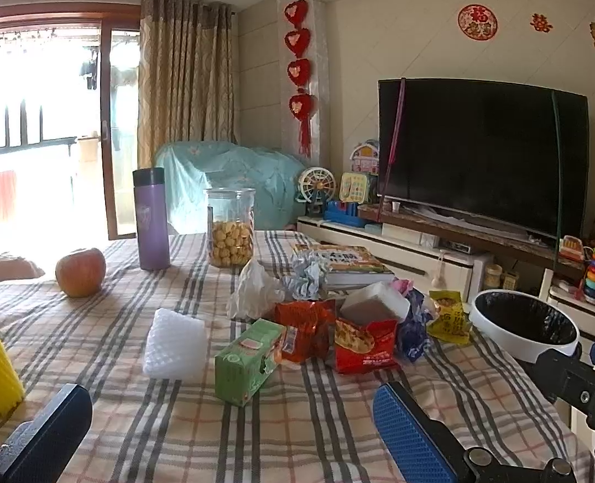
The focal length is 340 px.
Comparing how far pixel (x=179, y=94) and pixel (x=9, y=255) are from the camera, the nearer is pixel (x=9, y=255).
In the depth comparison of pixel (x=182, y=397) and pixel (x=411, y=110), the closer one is pixel (x=182, y=397).
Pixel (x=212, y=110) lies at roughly 277 centimeters from the camera.
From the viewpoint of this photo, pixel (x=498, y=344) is 39 centimeters away.
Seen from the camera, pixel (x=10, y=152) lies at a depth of 264 centimeters.
